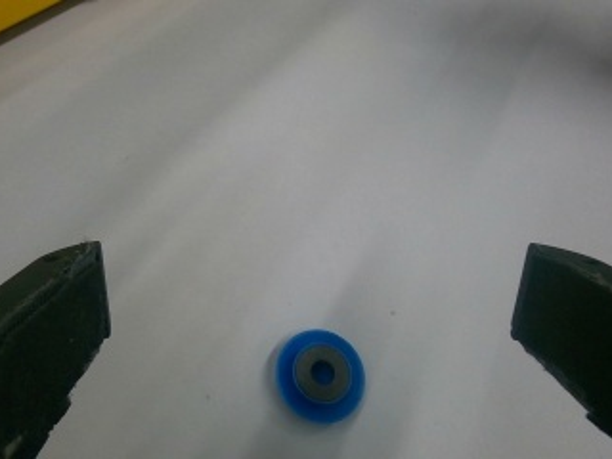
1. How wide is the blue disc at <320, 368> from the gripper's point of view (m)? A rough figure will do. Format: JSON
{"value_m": 0.03}
